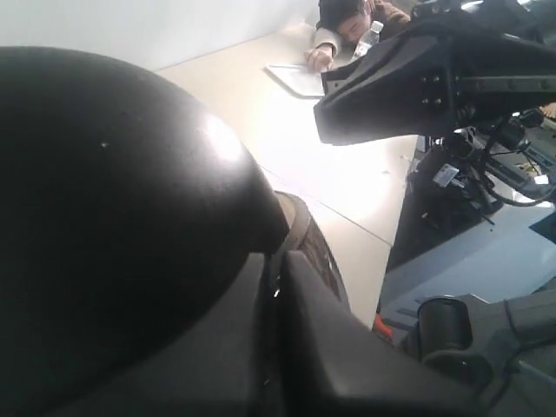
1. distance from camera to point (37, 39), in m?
0.705 meters
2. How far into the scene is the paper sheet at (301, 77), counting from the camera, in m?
1.499 meters
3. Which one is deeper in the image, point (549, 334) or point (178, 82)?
point (178, 82)
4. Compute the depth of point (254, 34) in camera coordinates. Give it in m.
1.549 meters
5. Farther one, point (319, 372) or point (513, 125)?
point (513, 125)
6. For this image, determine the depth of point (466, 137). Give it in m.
1.115 meters
